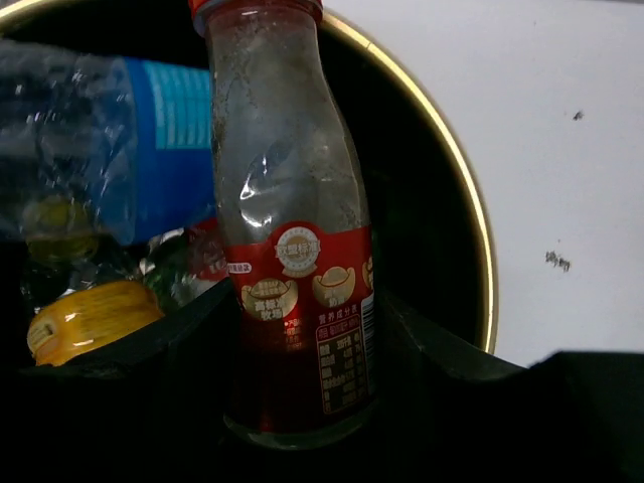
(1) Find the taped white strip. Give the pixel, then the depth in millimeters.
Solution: taped white strip not visible
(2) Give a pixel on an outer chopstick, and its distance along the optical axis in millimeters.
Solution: not visible
